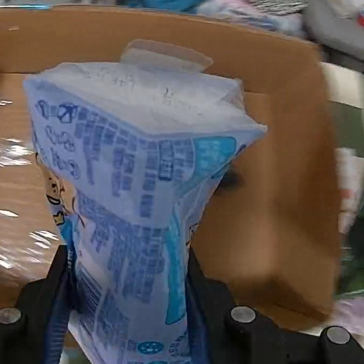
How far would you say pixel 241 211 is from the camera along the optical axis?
13.55 inches

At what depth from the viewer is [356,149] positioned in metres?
0.41

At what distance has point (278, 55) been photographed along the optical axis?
296 millimetres

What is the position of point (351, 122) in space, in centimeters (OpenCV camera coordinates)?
(25.0, -8.1, 41.9)

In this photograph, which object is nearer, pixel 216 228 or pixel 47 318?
pixel 47 318

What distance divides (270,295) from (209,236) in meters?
0.10

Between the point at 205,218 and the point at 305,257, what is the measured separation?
0.11 metres

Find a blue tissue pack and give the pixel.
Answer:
[135,190]

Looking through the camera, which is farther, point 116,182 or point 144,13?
point 144,13

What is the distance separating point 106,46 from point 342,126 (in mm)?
330

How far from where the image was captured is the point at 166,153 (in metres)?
0.08

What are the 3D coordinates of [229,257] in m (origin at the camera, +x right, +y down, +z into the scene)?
(0.051, 0.079, 0.334)

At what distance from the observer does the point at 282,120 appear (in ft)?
1.13

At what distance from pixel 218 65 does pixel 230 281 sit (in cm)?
22.2

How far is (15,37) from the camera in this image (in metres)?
0.24

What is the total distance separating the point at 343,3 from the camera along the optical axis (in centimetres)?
80.9

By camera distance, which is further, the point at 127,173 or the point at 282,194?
the point at 282,194

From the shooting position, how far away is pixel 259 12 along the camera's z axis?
0.87 metres
